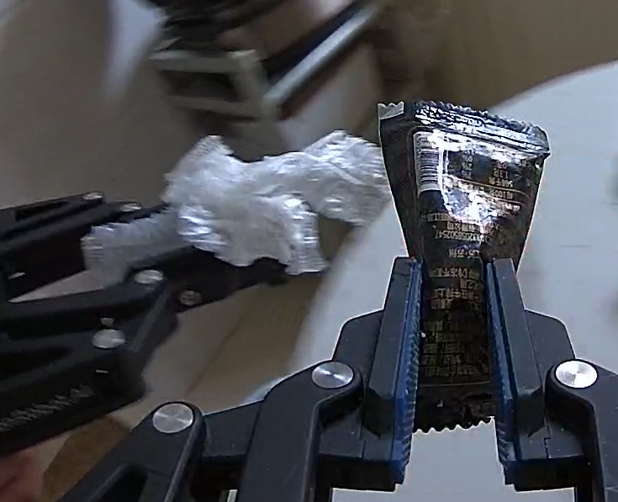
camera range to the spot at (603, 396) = 2.7 in
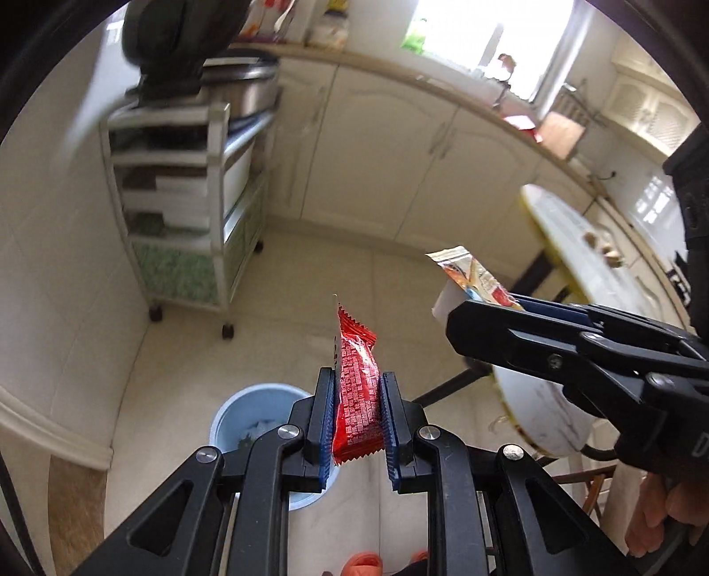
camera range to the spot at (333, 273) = 46.6 in
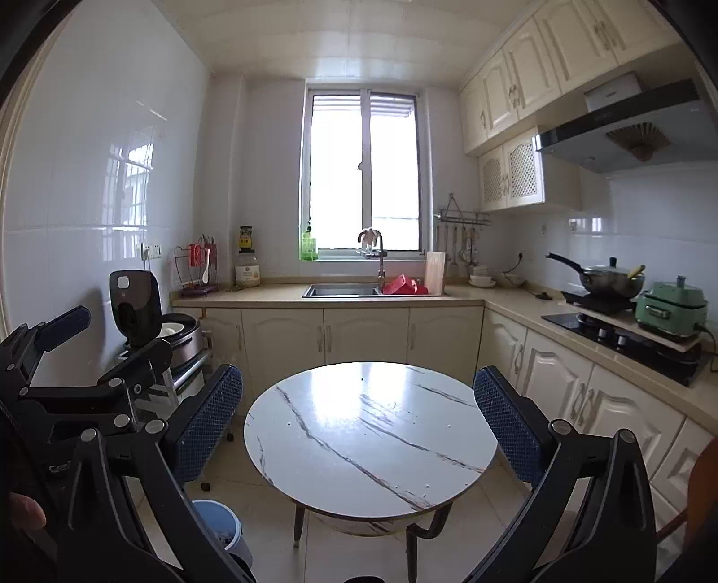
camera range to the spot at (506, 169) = 59.8 in
